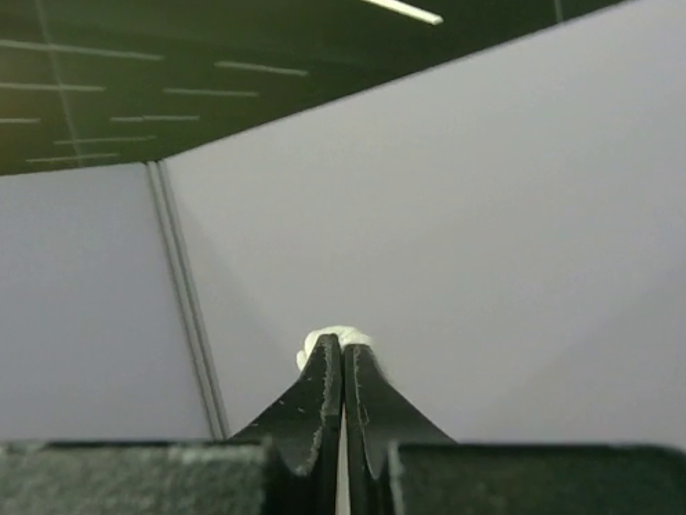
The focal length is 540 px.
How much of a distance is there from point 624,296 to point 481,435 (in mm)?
282

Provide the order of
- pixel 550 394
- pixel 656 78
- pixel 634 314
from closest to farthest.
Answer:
pixel 656 78 < pixel 634 314 < pixel 550 394

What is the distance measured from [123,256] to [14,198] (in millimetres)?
199

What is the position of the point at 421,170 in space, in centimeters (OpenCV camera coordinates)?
(10.2, -11.2, 70.7)

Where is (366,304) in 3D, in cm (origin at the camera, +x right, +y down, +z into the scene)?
(3.5, 7.1, 81.0)

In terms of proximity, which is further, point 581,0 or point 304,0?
point 304,0

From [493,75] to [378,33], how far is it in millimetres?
201

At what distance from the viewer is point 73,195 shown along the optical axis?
93.2cm

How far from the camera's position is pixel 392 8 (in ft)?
2.367

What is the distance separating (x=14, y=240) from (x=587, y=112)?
2.739ft

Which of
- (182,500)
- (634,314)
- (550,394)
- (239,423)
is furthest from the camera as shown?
(239,423)

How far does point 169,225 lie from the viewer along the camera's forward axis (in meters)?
1.031

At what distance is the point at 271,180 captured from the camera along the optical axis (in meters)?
0.864

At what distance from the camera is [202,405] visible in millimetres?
1079

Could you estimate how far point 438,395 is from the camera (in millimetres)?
771

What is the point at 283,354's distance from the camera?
0.942m

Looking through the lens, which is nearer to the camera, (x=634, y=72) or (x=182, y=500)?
(x=182, y=500)

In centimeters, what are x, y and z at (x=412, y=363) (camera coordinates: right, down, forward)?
(10.1, 15.6, 78.7)

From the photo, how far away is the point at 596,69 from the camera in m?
0.563

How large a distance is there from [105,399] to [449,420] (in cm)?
58.9

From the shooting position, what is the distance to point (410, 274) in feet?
2.471

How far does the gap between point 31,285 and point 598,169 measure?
0.836m

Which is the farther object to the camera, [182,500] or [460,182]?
[460,182]
